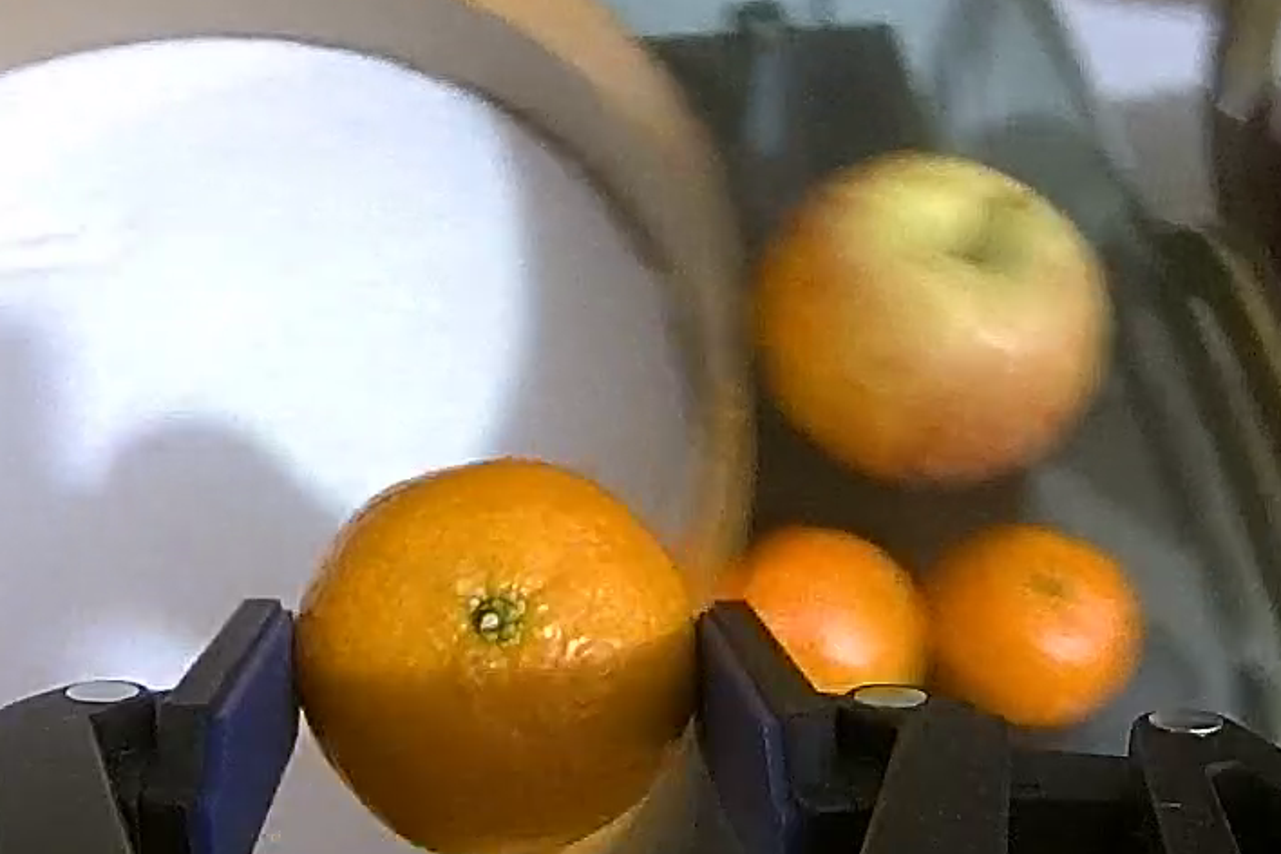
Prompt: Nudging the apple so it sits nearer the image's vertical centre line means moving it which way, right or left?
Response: left

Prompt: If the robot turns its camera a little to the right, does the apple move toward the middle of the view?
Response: yes

